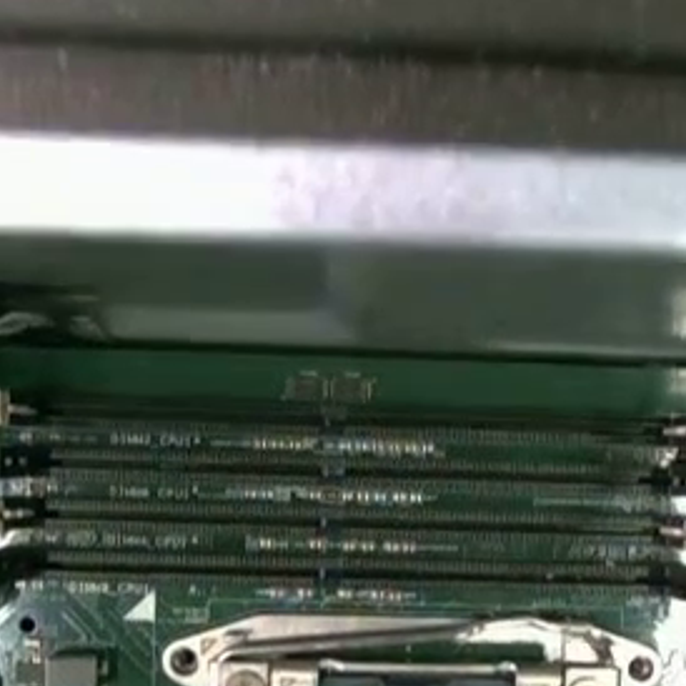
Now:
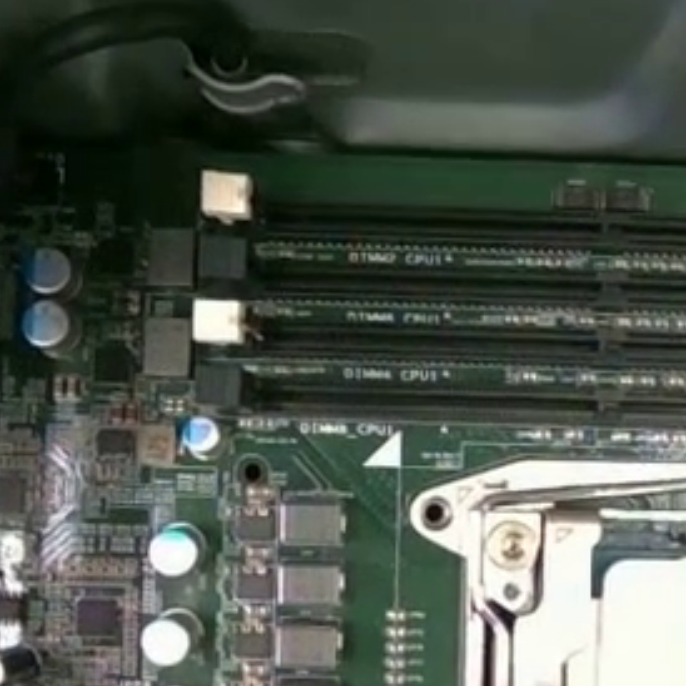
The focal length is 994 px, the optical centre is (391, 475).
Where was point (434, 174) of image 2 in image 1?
[183, 367]
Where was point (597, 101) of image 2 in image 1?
[307, 321]
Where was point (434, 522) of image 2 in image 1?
[184, 667]
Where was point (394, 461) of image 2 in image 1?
[149, 616]
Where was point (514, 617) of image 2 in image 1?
out of view
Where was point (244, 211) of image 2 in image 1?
out of view
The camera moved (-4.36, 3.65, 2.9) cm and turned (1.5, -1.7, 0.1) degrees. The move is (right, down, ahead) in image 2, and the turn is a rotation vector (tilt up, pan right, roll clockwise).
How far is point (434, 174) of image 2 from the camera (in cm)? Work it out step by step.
In image 1: (183, 367)
Lens distortion: small
Corrected for the turn = (183, 367) rotated by (-1.5, 1.7, -0.1) degrees = (214, 394)
Shift in x = 214 − 434 = -220 px
Pixels from centre = 214 − 391 = -177 px
Depth = (focal length × move right − pixels from centre × move ahead) ÷ shift = (994 × (-4.36) − (-177) × 2.9) ÷ (-220) = (-4333.84 − (-513.3)) ÷ (-220) = -3820.54 ÷ (-220) = 17.4 cm
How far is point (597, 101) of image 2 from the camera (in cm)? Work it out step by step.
In image 1: (307, 321)
Lens distortion: small
Corrected for the turn = (307, 321) rotated by (-1.5, 1.7, -0.1) degrees = (337, 348)
Shift in x = 337 − 597 = -260 px
Pixels from centre = 337 − 391 = -54 px
Depth = (focal length × move right − pixels from centre × move ahead) ÷ shift = (994 × (-4.36) − (-54) × 2.9) ÷ (-260) = (-4333.84 − (-156.6)) ÷ (-260) = -4177.24 ÷ (-260) = 16.1 cm
